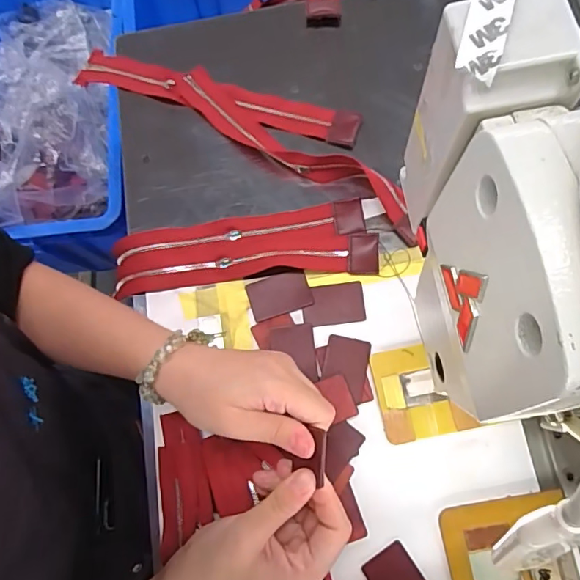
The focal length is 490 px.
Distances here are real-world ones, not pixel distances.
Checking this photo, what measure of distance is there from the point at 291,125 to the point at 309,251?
13.1cm

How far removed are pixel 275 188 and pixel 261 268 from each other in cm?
8.3

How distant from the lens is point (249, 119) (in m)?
0.47

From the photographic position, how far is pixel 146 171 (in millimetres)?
466

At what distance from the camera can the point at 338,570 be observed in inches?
13.96

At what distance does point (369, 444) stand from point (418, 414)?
0.147 feet

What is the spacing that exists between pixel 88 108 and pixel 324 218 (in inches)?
22.14

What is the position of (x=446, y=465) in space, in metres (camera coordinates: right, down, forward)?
(0.120, 0.134, 0.367)

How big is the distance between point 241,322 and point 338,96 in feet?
0.79

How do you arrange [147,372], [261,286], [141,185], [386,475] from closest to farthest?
[147,372]
[386,475]
[261,286]
[141,185]

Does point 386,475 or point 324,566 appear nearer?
point 324,566

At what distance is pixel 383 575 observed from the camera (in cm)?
35.0

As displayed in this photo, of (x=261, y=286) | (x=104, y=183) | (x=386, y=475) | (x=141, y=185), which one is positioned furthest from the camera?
(x=104, y=183)

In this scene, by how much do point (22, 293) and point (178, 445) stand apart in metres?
0.17

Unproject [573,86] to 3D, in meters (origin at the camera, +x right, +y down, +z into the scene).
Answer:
(0.103, -0.074, 0.178)

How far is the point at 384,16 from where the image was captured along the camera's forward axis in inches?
19.26

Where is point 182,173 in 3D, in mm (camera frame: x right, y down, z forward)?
(-101, -109, 463)

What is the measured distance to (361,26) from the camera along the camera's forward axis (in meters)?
0.49

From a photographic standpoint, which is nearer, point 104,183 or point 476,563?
point 476,563

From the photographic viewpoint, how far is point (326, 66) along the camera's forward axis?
0.49 m

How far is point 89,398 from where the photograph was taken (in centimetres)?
50.1

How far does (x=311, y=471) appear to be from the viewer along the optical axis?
0.971 ft

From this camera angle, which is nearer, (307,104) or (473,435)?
(473,435)
